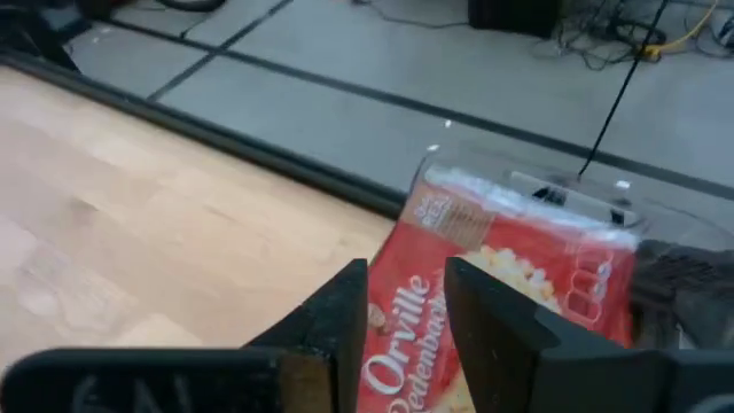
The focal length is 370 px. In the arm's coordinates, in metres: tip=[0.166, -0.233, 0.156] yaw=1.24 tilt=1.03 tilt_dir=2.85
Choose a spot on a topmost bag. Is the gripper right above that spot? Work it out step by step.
Topmost bag: at (530, 249)
Spot straight below the gripper: (403, 343)
Offset right in the image ≈ 0.062 m
Offset up in the image ≈ 0.040 m
Image right, in the arm's axes = (cos(yaw), sin(yaw)) = (cos(1.24), sin(1.24)) = (0.325, 0.946)
Image up, in the arm's axes = (-sin(yaw), cos(yaw)) = (-0.946, 0.325)
Move = offset right * image right + offset up * image up = 0.062 * (0.325, 0.946) + 0.040 * (-0.946, 0.325) = (-0.018, 0.072) m
Target = tip + move = (0.166, -0.233) + (-0.018, 0.072) = (0.148, -0.161) m
Length of the move = sqrt((-0.018)^2 + 0.072^2) = 0.074 m
Lined up (within 0.02 m)? 0.074 >= 0.02, so no
